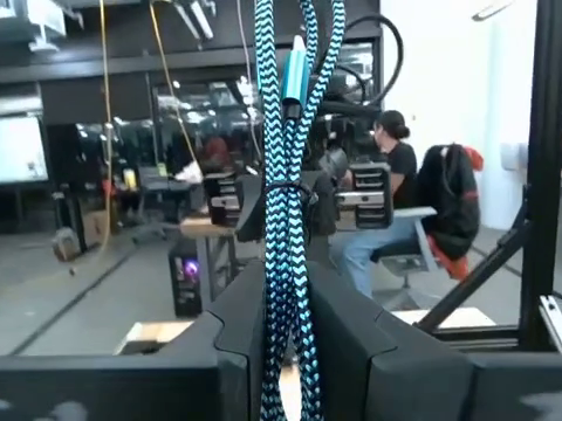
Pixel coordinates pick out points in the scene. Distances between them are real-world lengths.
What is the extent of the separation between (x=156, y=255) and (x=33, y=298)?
1310mm

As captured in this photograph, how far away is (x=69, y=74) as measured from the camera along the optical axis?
4.14 metres

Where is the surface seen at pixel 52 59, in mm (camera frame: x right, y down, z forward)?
(-2606, -1728, 4079)

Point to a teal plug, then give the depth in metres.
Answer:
(292, 70), 0.118 metres

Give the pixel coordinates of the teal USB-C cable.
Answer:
(287,176)

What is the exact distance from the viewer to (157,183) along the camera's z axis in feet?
13.10

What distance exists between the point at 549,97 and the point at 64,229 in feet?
14.88

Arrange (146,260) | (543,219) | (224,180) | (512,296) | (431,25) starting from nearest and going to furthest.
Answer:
1. (224,180)
2. (543,219)
3. (512,296)
4. (146,260)
5. (431,25)

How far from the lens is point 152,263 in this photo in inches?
151.44

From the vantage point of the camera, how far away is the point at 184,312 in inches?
101.71

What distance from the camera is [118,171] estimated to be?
4180 mm

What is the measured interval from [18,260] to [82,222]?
2.682 feet

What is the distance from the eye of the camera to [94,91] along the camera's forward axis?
4.23 meters

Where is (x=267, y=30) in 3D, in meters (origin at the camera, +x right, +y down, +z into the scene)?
(-0.005, -0.058, 0.122)

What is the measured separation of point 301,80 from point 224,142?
179.21 inches

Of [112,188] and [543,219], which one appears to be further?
[112,188]

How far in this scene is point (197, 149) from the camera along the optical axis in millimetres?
4504

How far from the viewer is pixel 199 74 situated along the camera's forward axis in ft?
14.51

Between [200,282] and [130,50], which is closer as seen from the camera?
[200,282]
